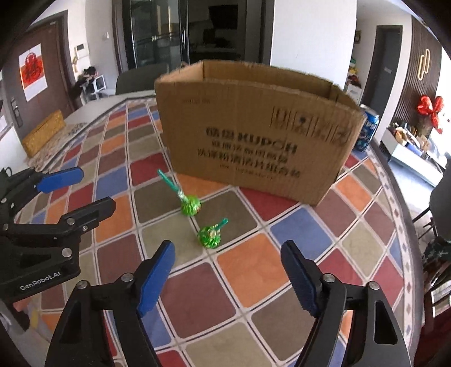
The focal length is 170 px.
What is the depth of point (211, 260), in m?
0.183
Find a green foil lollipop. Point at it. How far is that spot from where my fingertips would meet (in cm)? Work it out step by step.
Where the fingertips would meet: at (229, 242), depth: about 12.9 cm
Green foil lollipop: at (209, 236), depth: about 17.8 cm
Ahead = object depth - fingertip depth = 17.8 - 12.9 = 4.9 cm
Right of the fingertips: about -2.1 cm
Down from the fingertips: about 0.7 cm
Total distance = sqrt(ahead^2 + right^2 + down^2) = sqrt(4.9^2 + (-2.1)^2 + 0.7^2) = 5.4 cm
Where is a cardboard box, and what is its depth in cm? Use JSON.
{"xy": [268, 129], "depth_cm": 16.3}
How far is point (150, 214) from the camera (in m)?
0.219
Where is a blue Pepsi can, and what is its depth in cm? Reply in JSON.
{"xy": [365, 133], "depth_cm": 28.6}
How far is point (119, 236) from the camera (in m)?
0.195
